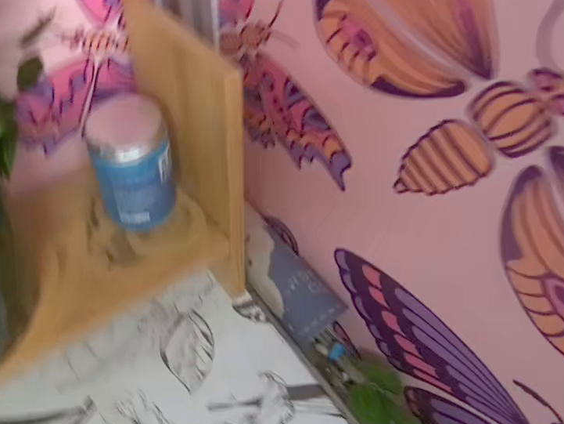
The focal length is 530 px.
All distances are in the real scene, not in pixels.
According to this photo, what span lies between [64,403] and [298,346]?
0.193 m

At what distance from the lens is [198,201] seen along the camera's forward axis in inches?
17.21

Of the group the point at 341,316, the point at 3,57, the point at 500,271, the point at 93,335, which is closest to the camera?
the point at 500,271

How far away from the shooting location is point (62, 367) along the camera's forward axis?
16.68 inches

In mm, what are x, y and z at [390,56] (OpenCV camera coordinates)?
(53, -78, 308)

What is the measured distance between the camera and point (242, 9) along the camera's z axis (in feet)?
1.283

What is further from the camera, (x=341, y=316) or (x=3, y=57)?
(x=341, y=316)

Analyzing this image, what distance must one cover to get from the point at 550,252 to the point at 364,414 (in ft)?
0.727

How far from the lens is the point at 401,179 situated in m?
0.346

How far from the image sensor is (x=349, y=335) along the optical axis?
49.1cm

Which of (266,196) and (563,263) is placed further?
(266,196)

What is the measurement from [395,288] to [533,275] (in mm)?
108

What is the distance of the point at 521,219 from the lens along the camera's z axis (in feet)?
0.963

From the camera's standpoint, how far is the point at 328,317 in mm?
452

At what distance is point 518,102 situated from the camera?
0.265 metres

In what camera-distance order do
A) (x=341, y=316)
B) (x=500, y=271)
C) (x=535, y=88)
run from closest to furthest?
(x=535, y=88), (x=500, y=271), (x=341, y=316)

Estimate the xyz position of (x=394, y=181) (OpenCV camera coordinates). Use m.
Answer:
(0.060, -0.018, 0.352)

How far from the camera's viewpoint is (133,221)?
16.15 inches

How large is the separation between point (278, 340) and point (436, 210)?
176mm

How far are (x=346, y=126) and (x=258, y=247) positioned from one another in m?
0.160

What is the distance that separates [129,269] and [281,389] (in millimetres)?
141

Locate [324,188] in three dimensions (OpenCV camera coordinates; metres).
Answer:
(0.025, -0.017, 0.414)

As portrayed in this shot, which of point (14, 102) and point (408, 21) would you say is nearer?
point (408, 21)
